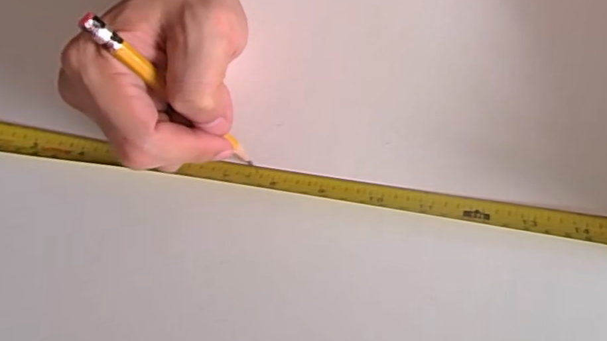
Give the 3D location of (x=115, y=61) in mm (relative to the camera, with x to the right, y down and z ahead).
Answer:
(-72, -44, 224)

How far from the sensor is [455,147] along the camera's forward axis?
0.873ft

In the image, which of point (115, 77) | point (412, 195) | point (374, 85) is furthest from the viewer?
point (374, 85)

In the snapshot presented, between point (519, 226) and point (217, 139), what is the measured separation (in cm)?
14.8

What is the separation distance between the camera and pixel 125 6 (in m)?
0.230

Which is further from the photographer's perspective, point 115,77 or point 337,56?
point 337,56

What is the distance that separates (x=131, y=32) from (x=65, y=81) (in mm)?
37

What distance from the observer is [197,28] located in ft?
0.735

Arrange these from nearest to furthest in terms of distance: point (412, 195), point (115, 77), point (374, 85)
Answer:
point (115, 77), point (412, 195), point (374, 85)

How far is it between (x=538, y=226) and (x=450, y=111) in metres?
0.078

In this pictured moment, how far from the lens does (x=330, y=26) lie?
30.5 cm

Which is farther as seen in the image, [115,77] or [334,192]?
[334,192]

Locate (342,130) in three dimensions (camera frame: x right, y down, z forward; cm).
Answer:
(2.2, -2.2, 28.0)

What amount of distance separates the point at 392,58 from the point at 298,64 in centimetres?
5.3

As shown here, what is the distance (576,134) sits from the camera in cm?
25.7

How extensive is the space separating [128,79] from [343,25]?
0.428ft

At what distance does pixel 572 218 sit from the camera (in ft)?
0.773

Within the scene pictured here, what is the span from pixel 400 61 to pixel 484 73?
4.9cm

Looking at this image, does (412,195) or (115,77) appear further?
(412,195)

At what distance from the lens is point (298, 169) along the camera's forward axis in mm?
274

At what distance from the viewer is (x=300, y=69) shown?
0.297m

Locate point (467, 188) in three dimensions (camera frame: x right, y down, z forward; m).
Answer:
(0.085, 0.010, 0.257)

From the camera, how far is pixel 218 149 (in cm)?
25.0
